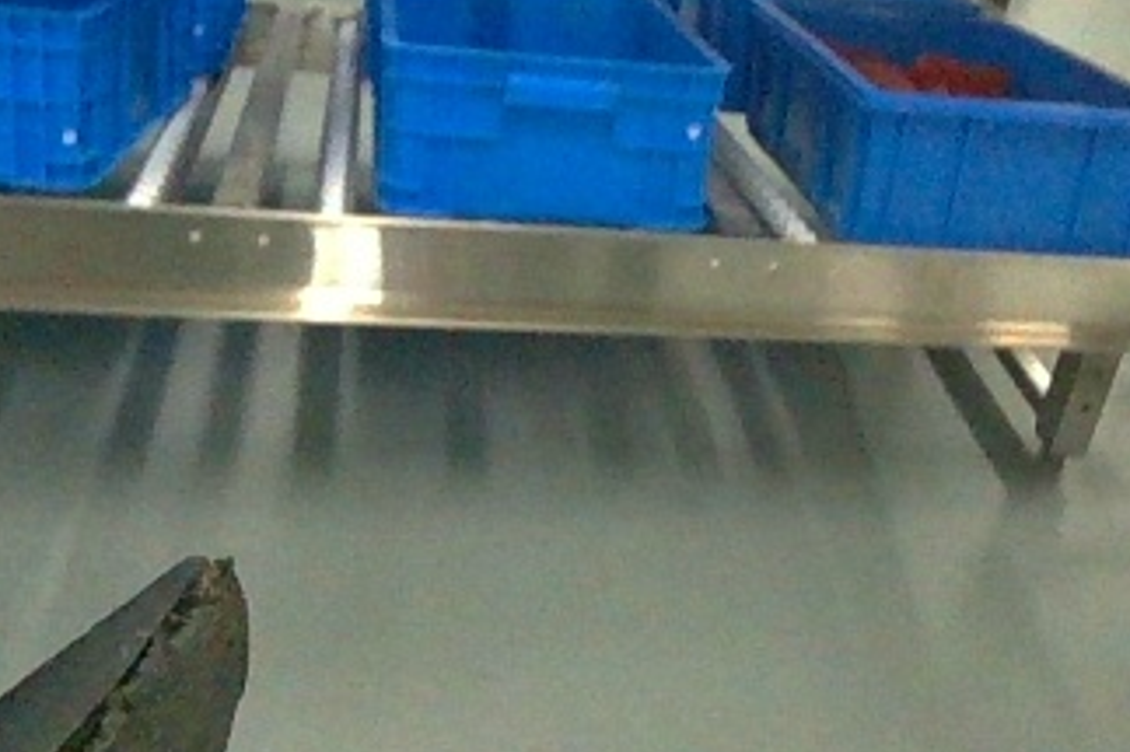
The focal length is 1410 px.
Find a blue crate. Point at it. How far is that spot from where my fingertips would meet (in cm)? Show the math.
Where the fingertips would meet: at (786, 586), depth ≈ 10.1 cm
Blue crate: at (544, 99), depth ≈ 130.5 cm
Ahead = object depth - fingertip depth = 130.5 - 10.1 = 120.4 cm
Right of the fingertips ≈ -11.9 cm
Down from the fingertips ≈ -18.1 cm
Straight-line distance = √(ahead² + right² + down²) = √(120.4² + (-11.9)² + (-18.1)²) = 122.3 cm
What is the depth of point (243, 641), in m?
0.104
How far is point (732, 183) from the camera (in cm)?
161.5
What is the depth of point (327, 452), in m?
1.517
